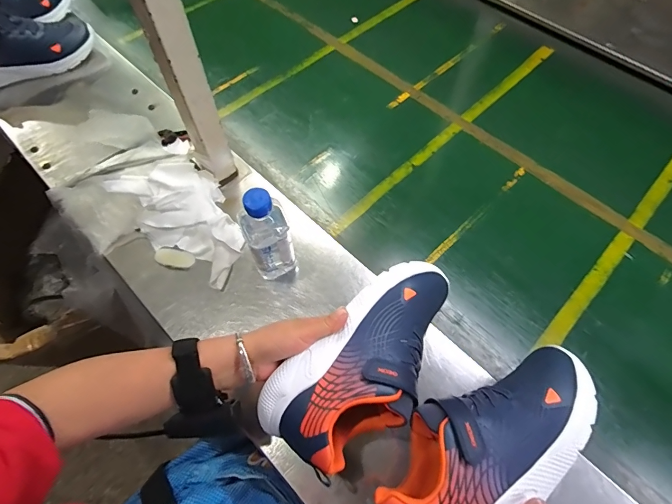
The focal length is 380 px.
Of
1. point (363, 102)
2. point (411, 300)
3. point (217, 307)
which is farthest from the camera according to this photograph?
point (363, 102)

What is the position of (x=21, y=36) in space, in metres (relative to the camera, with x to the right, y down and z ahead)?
(-0.584, -0.400, 0.699)

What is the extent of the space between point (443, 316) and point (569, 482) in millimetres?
240

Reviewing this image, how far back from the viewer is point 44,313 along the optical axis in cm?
86.3

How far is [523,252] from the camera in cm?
61.1

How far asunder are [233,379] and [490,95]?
74.6 cm

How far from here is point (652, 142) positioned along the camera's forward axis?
2.412 feet

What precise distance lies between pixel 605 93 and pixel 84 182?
1.022 metres

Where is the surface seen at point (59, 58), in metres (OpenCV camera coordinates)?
(-0.549, -0.383, 0.746)

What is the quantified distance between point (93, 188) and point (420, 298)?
525 millimetres

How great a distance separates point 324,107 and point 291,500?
2.195ft

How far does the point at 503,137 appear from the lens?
74.2cm

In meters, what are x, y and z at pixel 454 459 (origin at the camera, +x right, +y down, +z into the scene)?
(0.103, 0.181, 0.329)

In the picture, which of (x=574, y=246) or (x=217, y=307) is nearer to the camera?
(x=217, y=307)

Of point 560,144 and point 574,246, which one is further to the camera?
point 560,144

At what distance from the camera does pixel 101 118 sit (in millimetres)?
571

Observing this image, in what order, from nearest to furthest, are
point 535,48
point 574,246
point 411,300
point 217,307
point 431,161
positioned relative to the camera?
1. point 411,300
2. point 217,307
3. point 574,246
4. point 431,161
5. point 535,48

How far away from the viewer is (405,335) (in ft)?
1.336

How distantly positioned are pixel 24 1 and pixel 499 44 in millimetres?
1033

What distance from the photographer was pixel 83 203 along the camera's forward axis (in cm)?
59.1

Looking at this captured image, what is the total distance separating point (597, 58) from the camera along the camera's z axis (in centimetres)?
83.6

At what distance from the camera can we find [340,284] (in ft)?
1.786
